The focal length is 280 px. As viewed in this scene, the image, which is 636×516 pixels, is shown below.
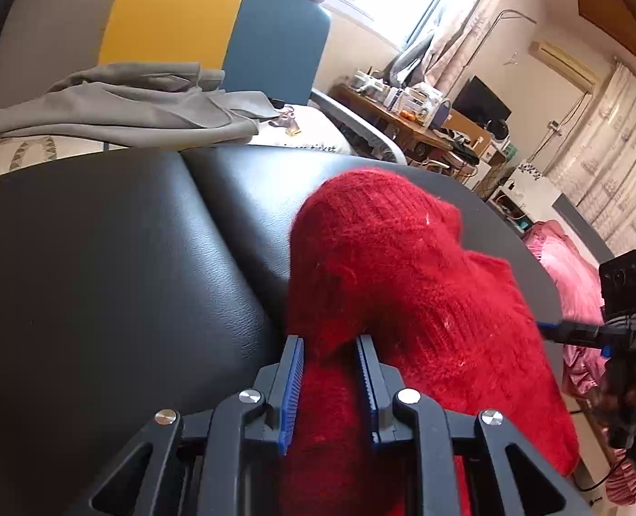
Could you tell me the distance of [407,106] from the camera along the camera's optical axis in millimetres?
1256

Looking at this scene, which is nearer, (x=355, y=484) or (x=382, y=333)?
(x=355, y=484)

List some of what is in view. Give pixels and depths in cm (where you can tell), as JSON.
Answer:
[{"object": "fuzzy red knitted sweater", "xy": [406, 279], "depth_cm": 12.2}, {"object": "grey garment", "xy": [121, 106], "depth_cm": 41.2}, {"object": "cluttered desk", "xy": [416, 111], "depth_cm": 131.8}, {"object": "pink quilt", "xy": [569, 279]}]

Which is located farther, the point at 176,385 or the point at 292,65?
the point at 292,65

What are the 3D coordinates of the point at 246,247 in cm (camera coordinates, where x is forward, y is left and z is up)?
(23.0, 6.0, 0.9)

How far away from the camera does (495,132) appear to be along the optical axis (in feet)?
6.746

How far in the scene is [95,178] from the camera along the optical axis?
0.682 feet

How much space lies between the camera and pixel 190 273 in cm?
18.9

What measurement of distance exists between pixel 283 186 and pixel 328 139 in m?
0.552

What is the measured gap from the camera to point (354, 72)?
1.259 m

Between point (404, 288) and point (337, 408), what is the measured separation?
60 millimetres

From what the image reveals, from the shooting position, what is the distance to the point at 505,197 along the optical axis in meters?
2.368

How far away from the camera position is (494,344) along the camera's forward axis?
125mm

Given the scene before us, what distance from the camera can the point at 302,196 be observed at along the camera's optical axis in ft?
1.061

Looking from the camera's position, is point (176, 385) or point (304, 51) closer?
point (176, 385)

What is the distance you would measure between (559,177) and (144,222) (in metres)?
3.346

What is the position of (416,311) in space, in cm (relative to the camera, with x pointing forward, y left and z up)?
(11.7, -4.4, -2.4)
